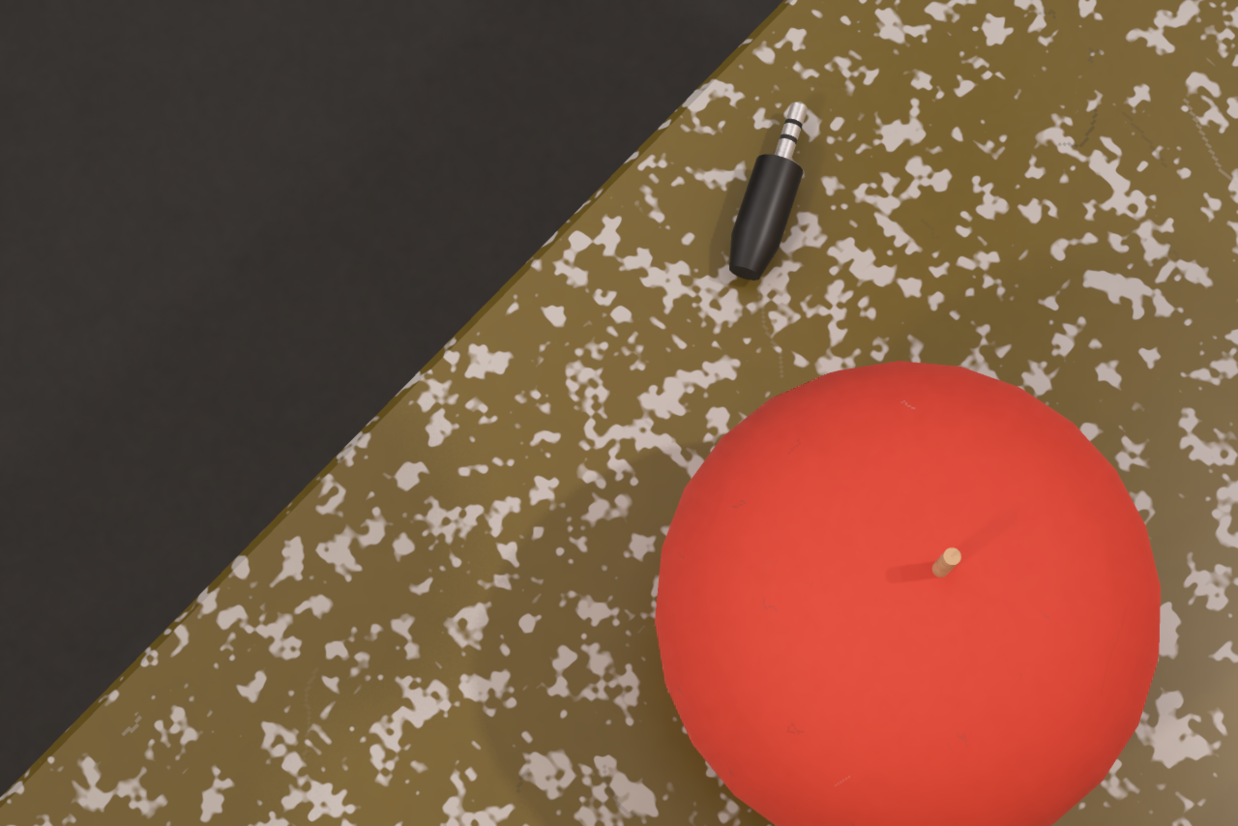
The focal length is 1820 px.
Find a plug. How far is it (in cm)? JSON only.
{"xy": [767, 202], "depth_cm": 35.5}
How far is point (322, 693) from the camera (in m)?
0.341
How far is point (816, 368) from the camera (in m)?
0.357
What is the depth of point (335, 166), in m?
1.347
